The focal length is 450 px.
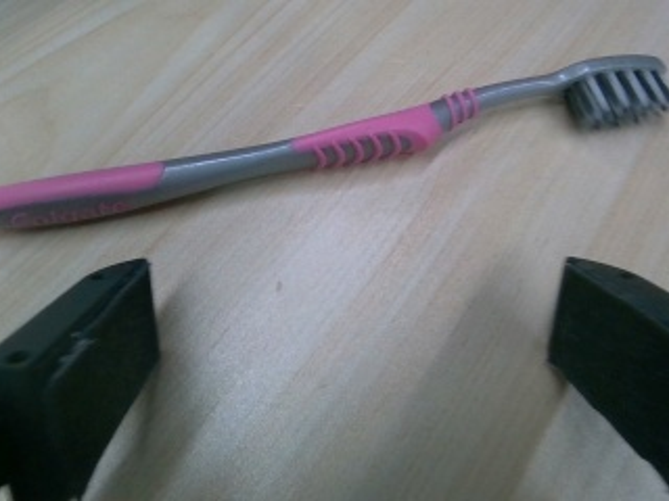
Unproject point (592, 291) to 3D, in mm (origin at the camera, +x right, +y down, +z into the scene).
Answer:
(43, 7, 78)

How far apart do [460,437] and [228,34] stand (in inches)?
5.06

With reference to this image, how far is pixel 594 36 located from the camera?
14.6 centimetres

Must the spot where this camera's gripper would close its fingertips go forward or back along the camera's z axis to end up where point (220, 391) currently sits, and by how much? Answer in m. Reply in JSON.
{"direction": "back", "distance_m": 0.019}

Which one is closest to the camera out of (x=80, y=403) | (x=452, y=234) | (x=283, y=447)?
(x=80, y=403)

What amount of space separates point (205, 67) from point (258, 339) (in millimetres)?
84

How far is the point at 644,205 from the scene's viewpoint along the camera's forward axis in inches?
4.70

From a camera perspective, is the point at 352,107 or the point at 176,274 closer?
the point at 176,274

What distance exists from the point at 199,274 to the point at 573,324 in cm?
7.8

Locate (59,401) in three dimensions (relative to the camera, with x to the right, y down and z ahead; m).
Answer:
(-0.036, 0.020, 0.056)

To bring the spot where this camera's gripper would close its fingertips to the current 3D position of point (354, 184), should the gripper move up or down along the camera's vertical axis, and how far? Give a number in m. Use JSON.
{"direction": "up", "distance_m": 0.023}

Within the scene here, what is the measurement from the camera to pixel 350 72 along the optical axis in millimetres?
134

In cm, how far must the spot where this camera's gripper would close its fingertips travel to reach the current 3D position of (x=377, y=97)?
5.4

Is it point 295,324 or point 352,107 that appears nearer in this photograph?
point 295,324

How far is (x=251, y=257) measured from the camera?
0.107 m

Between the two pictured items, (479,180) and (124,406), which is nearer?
(124,406)

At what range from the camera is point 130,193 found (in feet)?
0.339

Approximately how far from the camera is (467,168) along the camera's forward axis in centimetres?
12.2

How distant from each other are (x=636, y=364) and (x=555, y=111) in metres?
0.085

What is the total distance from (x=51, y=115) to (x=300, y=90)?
70 mm

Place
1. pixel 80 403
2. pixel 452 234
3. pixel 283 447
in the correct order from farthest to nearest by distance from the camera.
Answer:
pixel 452 234 > pixel 283 447 > pixel 80 403

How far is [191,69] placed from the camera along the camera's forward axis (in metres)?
0.131

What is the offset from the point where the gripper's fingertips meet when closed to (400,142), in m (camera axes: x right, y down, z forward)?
(0.013, -0.034, 0.002)

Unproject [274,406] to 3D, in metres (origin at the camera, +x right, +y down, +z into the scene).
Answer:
(-0.012, 0.032, 0.093)

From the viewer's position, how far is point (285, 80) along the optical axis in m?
0.131

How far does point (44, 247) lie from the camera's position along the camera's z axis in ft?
0.344

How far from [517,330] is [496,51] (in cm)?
8.8
